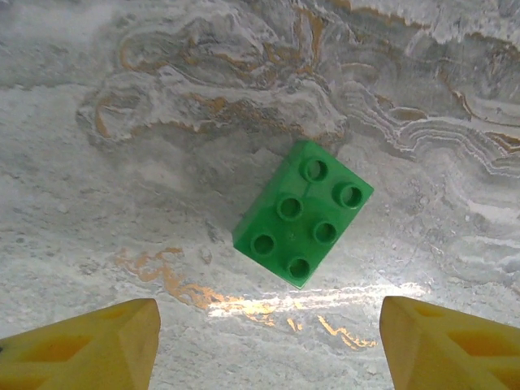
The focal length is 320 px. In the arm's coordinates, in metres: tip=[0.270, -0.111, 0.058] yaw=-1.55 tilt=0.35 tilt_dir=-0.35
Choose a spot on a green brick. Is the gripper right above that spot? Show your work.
Green brick: at (302, 213)
Going straight down, the gripper lands at: (254, 264)
Error right in the image ≈ 0.017 m
Error up in the image ≈ 0.026 m
Image right, in the arm's axes = (cos(yaw), sin(yaw)) = (cos(-1.55), sin(-1.55)) = (0.021, -1.000)
Image up, in the arm's axes = (-sin(yaw), cos(yaw)) = (1.000, 0.021)
Move = error right * image right + error up * image up = 0.017 * (0.021, -1.000) + 0.026 * (1.000, 0.021) = (0.026, -0.016) m
Goal = tip + move = (0.270, -0.111) + (0.026, -0.016) = (0.296, -0.127) m
Distance to move = sqrt(0.026^2 + (-0.016)^2) = 0.031 m
Lined up (within 0.02 m)? 0.031 >= 0.02, so no
